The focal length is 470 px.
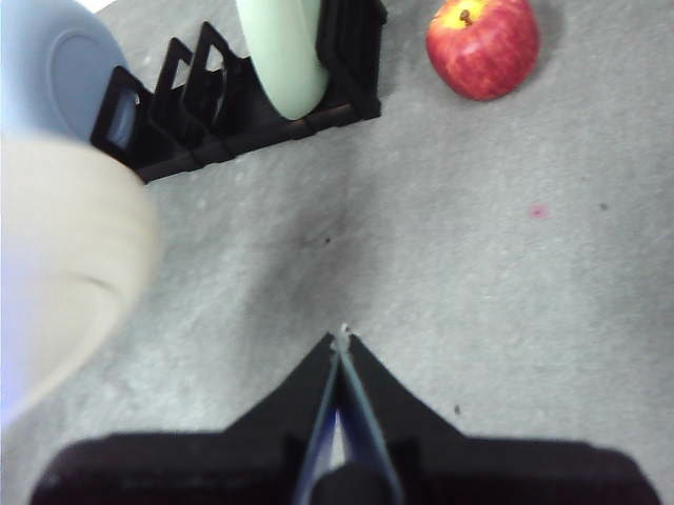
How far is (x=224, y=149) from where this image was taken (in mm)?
481

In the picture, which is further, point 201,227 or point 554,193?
point 201,227

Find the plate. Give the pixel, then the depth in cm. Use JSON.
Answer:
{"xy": [53, 274], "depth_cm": 21.5}

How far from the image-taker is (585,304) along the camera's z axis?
27.3 cm

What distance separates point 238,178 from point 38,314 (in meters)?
0.286

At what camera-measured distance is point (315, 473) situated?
0.287ft

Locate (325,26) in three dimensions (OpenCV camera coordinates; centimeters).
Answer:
(-1.5, -17.0, 36.1)

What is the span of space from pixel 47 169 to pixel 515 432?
27.4 cm

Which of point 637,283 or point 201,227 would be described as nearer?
point 637,283

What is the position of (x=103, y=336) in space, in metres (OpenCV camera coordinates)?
(-0.124, 0.044, 0.246)

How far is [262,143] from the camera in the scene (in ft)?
1.539

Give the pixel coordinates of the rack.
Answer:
(180,117)

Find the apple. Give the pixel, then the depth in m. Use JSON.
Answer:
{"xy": [483, 44], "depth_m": 0.306}

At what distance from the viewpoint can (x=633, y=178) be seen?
0.284 meters

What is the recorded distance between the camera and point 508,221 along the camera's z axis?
0.315m

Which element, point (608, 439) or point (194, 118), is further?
point (194, 118)

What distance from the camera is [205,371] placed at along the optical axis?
40.1 cm

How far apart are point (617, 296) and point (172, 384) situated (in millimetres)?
350

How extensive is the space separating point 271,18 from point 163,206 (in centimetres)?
28.9

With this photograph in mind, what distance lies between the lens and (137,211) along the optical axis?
252 millimetres
